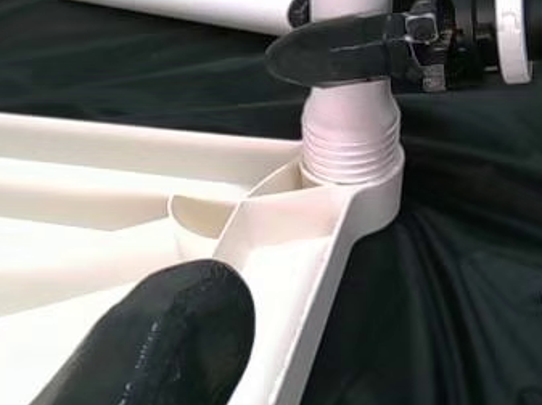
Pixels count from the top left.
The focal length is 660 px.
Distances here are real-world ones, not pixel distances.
The distance of the point at (251, 121) from the point at (269, 248) is about 0.12 m.
From the lens, the point at (0, 37) is about 0.54 m away.
Given the point at (90, 79) and the point at (269, 248), the farther one from the lens is the point at (90, 79).
